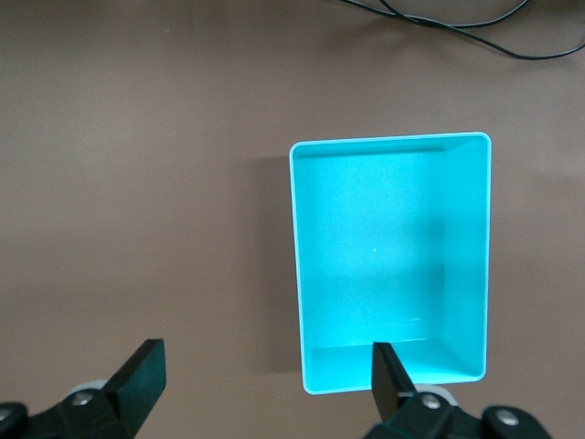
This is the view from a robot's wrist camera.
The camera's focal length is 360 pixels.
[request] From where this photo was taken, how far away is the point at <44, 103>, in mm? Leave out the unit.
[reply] 494
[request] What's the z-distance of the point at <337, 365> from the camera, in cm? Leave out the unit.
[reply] 50.8
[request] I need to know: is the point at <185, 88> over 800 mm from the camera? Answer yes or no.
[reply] No.
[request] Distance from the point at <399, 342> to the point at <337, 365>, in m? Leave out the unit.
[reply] 0.115
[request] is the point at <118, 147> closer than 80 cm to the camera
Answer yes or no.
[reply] Yes.
